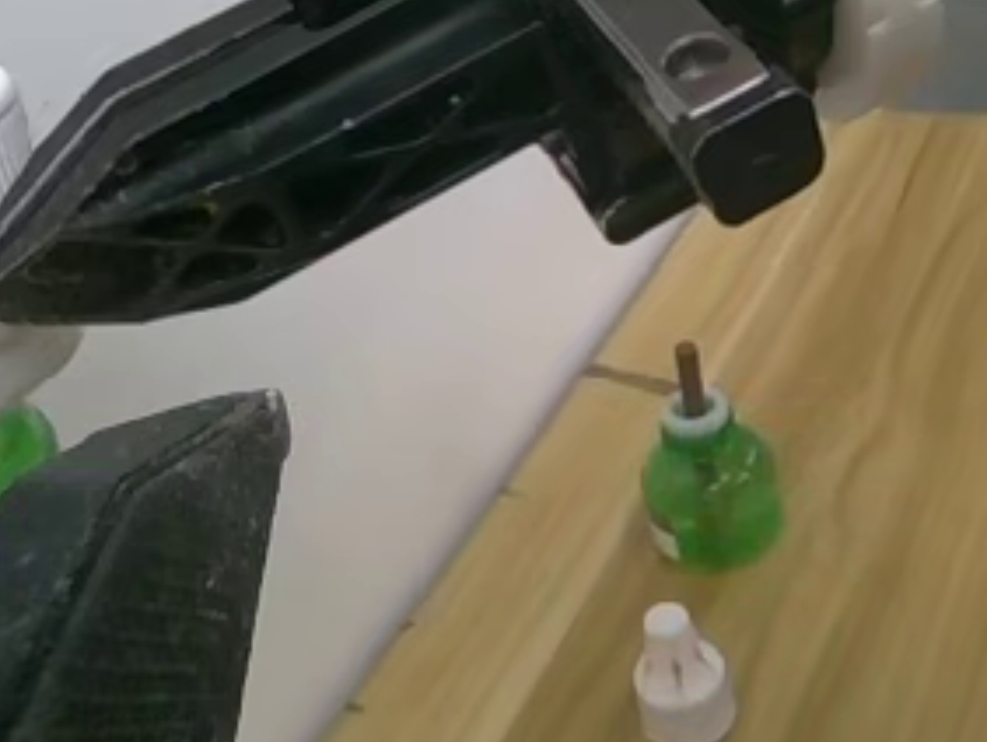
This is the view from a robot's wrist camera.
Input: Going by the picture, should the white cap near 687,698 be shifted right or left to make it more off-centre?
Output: Right.
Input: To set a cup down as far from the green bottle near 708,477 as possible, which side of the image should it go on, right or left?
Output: Left.
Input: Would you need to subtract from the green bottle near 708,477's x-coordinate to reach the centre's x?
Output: Yes.
